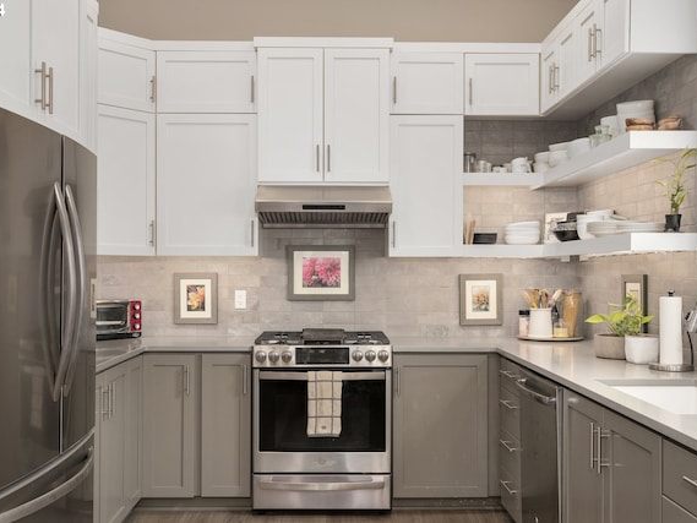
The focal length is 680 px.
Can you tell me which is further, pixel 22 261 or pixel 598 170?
pixel 598 170

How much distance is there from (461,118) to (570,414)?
211 cm

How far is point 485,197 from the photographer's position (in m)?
4.48

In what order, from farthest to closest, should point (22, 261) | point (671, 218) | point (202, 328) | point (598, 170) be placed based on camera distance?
point (202, 328), point (598, 170), point (671, 218), point (22, 261)

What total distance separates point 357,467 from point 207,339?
1.20 meters

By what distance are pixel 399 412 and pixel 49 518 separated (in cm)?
211

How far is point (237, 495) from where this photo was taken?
3.86 meters

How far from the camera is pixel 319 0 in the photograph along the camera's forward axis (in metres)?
4.52

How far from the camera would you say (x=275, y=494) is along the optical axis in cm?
379

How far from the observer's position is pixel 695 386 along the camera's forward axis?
2.63 meters

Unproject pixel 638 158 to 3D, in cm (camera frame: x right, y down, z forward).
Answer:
(138, -49, 323)

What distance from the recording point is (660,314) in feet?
9.48

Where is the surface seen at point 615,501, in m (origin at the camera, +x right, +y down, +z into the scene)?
(0.89, 0.80, 2.27)

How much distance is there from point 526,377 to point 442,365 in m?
0.68

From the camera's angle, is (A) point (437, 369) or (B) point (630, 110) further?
(A) point (437, 369)

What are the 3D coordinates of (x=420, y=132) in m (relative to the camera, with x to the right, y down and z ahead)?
(0.44, -0.79, 4.16)

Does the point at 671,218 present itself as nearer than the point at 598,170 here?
Yes

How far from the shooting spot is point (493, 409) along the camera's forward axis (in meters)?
3.88

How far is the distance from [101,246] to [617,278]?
2.95m

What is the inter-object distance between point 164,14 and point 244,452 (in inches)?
113

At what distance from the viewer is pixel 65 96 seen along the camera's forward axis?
2.45m

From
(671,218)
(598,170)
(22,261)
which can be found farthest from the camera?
(598,170)

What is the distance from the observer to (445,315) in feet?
14.7
